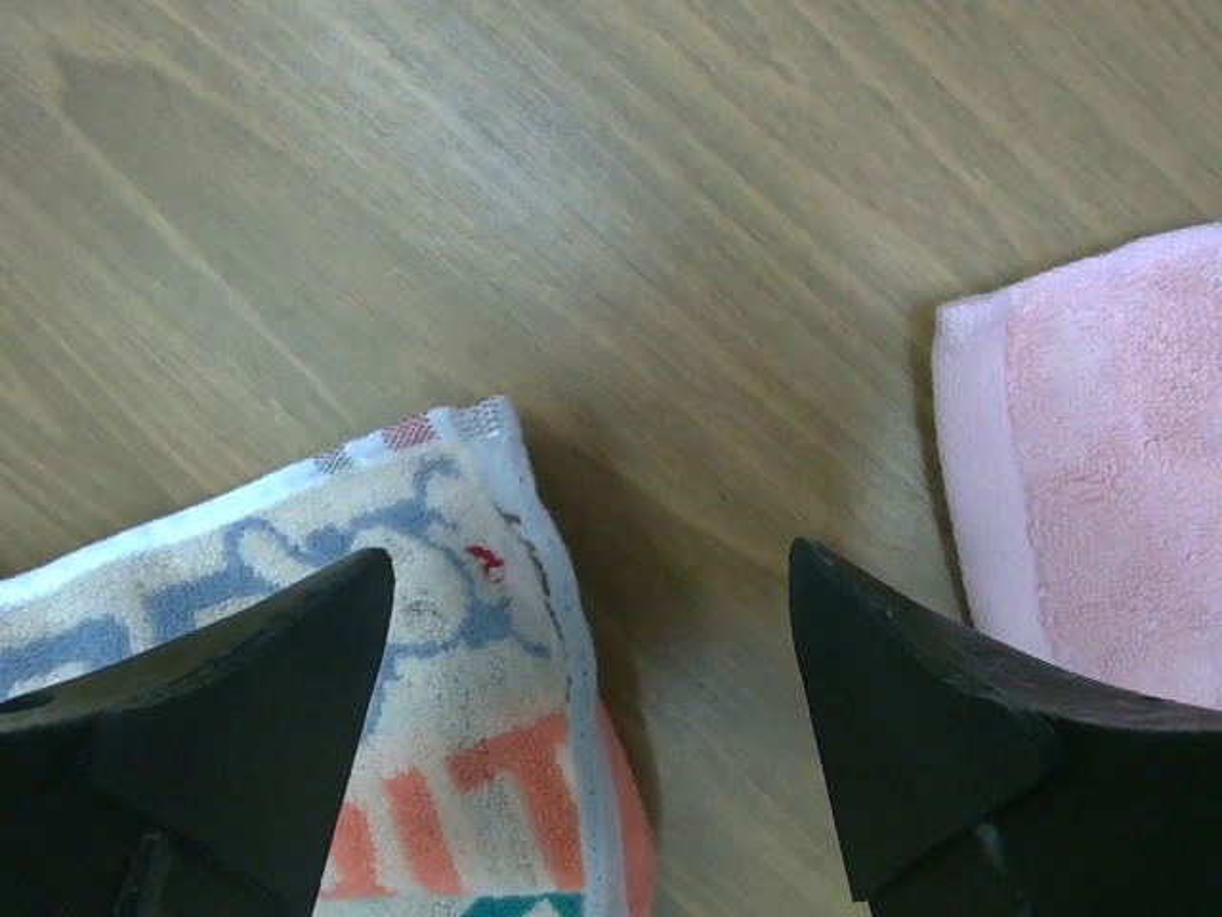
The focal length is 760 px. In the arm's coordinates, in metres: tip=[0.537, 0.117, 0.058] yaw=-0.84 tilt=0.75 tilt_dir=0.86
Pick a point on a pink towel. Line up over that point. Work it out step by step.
Pink towel: pixel (1108, 497)
Spot straight below the gripper: (602, 537)
Offset right in the picture ≈ 0.101 m
Offset up in the picture ≈ 0.011 m
Picture right, in the arm's axes = (cos(yaw), sin(yaw)) = (cos(-0.84), sin(-0.84)) = (0.667, -0.745)
Picture up, in the arm's axes = (-sin(yaw), cos(yaw)) = (0.745, 0.667)
Move = offset right × picture right + offset up × picture up = 0.101 × (0.667, -0.745) + 0.011 × (0.745, 0.667) = (0.076, -0.068) m
Goal = tip + move = (0.537, 0.117) + (0.076, -0.068) = (0.613, 0.049) m
Distance to move = √(0.076² + (-0.068)²) = 0.102 m
Lined up already (within 0.02 m)? 0.102 ≥ 0.02, so no
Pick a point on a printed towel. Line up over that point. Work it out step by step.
Printed towel: pixel (442, 767)
Spot straight below the gripper: (602, 537)
Offset right in the picture ≈ -0.038 m
Offset up in the picture ≈ -0.054 m
Picture right, in the arm's axes = (cos(yaw), sin(yaw)) = (cos(-0.84), sin(-0.84)) = (0.667, -0.745)
Picture up, in the arm's axes = (-sin(yaw), cos(yaw)) = (0.745, 0.667)
Move = offset right × picture right + offset up × picture up = -0.038 × (0.667, -0.745) + (-0.054) × (0.745, 0.667) = (-0.066, -0.008) m
Goal = tip + move = (0.537, 0.117) + (-0.066, -0.008) = (0.471, 0.109) m
Distance to move = √((-0.066)² + (-0.008)²) = 0.066 m
Lined up already (within 0.02 m)? 0.066 ≥ 0.02, so no
